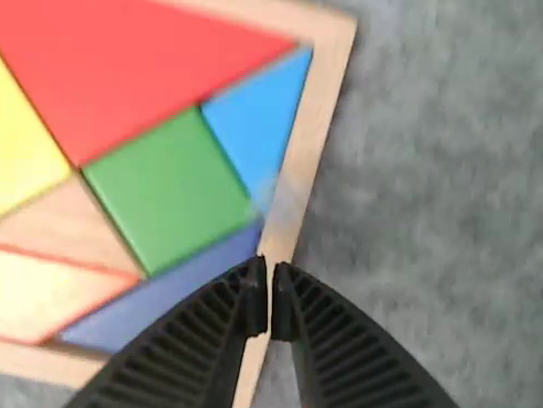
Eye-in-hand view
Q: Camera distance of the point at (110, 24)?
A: Roughly 13.3 cm.
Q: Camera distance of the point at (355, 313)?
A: Roughly 10.4 cm.
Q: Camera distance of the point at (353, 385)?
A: Roughly 8.8 cm.
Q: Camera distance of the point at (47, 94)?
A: Roughly 13.6 cm.
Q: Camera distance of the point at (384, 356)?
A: Roughly 9.3 cm.
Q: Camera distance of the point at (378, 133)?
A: Roughly 14.4 cm.
